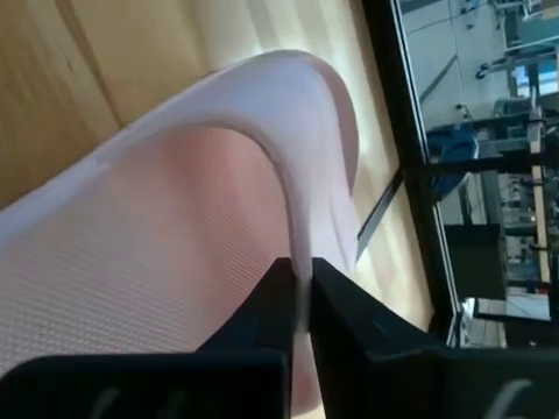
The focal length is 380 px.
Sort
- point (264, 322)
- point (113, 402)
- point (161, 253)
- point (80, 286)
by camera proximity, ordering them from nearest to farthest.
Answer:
point (113, 402)
point (264, 322)
point (80, 286)
point (161, 253)

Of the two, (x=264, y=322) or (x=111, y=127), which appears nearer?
(x=264, y=322)

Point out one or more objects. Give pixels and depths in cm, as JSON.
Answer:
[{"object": "pale pink slide", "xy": [121, 233], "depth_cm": 12.4}]

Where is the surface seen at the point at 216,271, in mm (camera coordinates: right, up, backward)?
(-26, -25, -153)

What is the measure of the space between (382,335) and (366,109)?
0.23 m

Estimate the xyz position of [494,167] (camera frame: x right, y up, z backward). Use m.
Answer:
(0.170, 0.034, -0.306)

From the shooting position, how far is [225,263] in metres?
0.15

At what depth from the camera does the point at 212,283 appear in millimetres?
152

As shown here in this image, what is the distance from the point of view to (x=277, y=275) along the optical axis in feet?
0.30

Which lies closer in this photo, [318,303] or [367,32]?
[318,303]

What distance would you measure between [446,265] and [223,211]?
293mm

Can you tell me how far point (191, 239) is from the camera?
145 millimetres

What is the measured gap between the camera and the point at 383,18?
0.28 metres

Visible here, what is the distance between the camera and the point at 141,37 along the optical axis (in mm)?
125

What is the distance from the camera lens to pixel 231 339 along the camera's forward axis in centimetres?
6.2

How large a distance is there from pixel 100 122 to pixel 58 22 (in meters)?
0.03

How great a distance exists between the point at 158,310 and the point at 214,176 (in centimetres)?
5.4

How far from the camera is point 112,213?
121 mm
